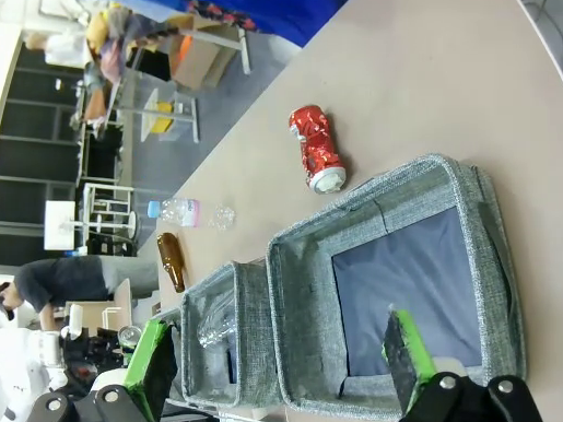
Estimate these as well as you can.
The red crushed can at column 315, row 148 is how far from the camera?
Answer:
20.7 in, roughly.
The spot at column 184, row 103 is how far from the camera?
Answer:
127.7 in, roughly.
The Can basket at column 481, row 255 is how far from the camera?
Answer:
11.4 in, roughly.
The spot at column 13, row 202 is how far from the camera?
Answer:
192.6 in, roughly.
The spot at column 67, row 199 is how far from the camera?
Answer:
208.5 in, roughly.
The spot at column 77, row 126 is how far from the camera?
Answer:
199.9 in, roughly.
